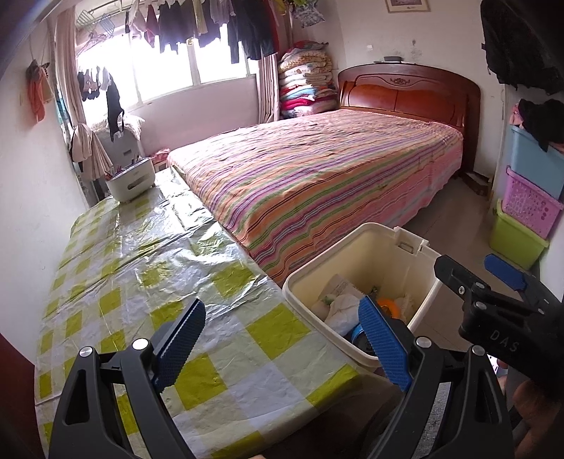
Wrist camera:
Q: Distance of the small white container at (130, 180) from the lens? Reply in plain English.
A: Close to 64.6 cm.
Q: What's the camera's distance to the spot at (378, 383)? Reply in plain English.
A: Somewhere near 18.2 cm.
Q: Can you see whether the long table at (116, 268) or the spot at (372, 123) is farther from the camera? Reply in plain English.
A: It's the spot at (372, 123).
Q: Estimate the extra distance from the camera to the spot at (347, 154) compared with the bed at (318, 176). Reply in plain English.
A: By about 15.0 cm.
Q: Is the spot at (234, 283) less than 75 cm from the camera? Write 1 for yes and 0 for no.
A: 1
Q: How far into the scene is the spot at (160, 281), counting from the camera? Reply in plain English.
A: Close to 32.2 cm.
